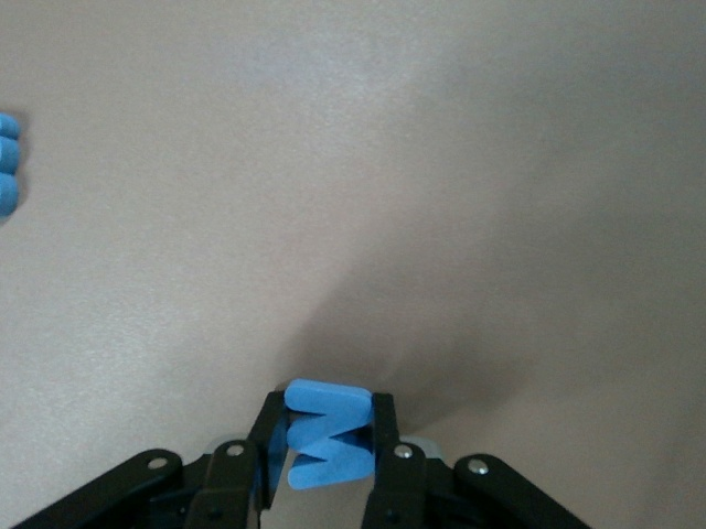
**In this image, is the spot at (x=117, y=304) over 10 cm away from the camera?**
Yes.

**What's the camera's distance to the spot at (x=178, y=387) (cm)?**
Approximately 15.7 cm.

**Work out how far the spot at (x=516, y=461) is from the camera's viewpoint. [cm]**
Approximately 15.9 cm.

